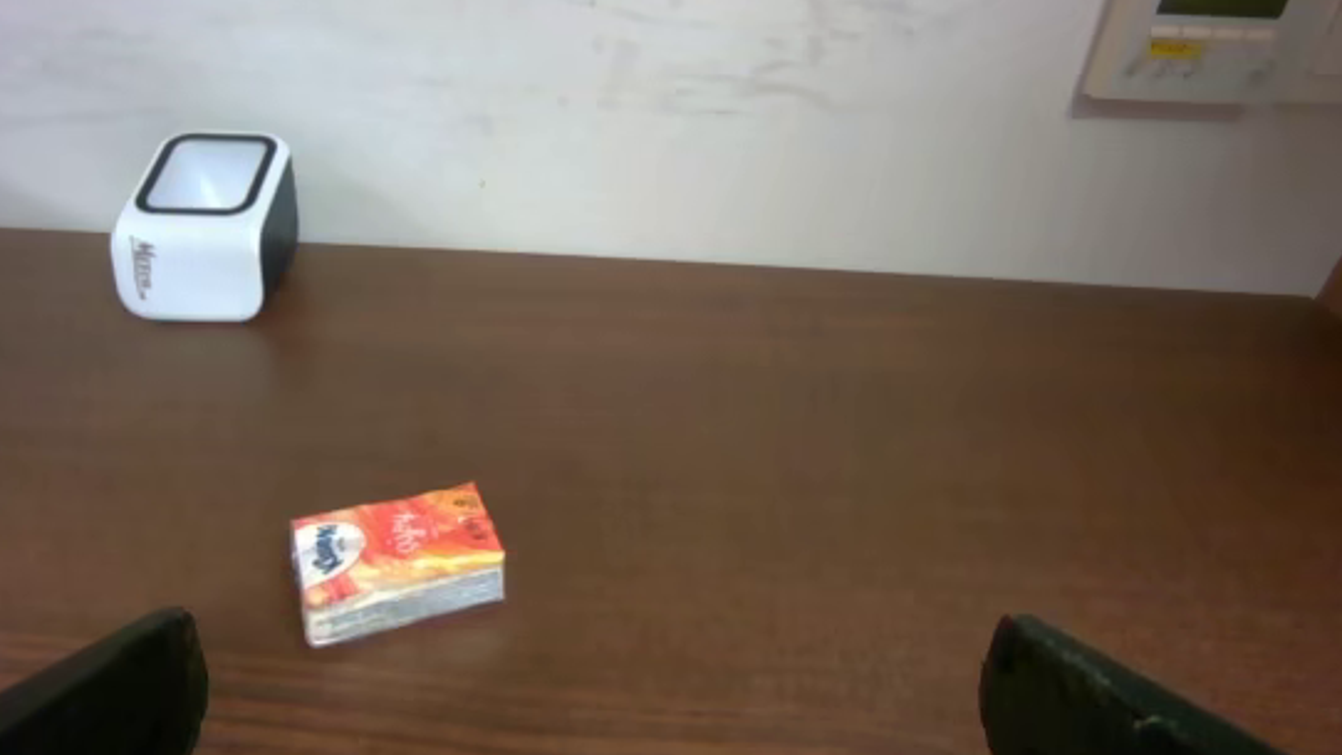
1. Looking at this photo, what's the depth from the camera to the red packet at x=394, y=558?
Close to 29.8cm.
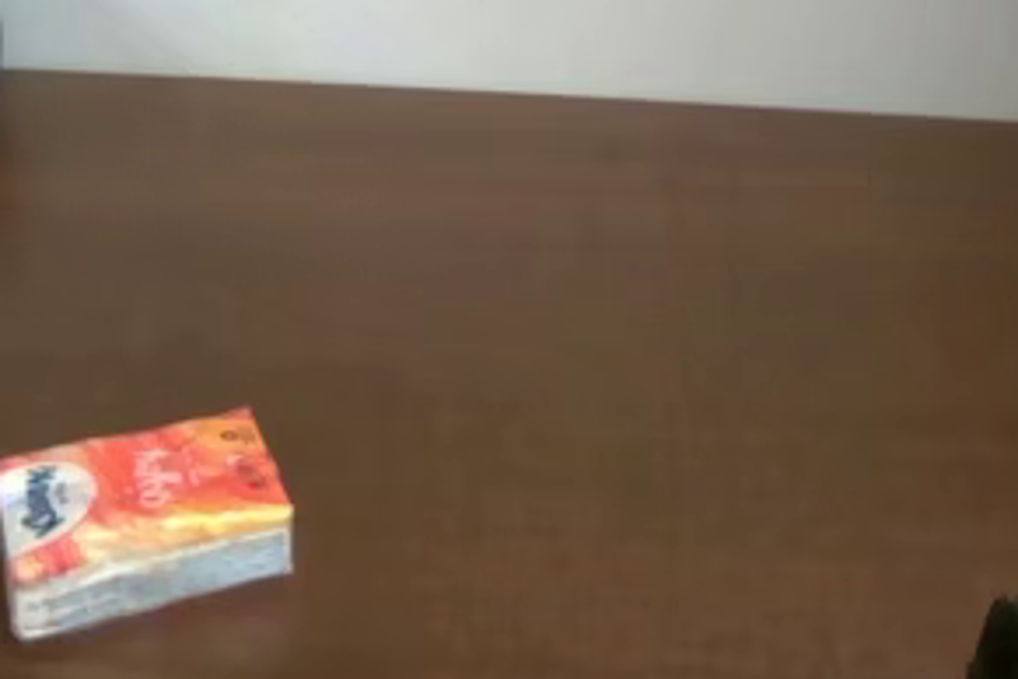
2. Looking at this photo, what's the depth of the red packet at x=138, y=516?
Close to 29.8cm.
